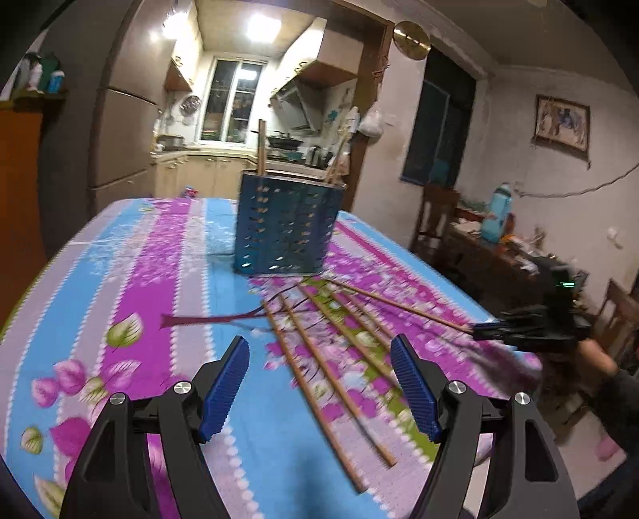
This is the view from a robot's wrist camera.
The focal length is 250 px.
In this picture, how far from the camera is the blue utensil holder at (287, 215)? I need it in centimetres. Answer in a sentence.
From the lens, the blue utensil holder at (287, 215) is about 31.2 cm away.
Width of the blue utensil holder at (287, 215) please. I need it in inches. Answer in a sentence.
The width across the blue utensil holder at (287, 215) works out to 5.3 in.
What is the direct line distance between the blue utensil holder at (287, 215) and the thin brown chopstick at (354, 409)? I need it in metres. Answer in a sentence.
The actual distance between the blue utensil holder at (287, 215) and the thin brown chopstick at (354, 409) is close to 0.240 m.
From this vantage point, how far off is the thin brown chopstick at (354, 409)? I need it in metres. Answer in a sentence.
The thin brown chopstick at (354, 409) lies at roughly 0.184 m from the camera.
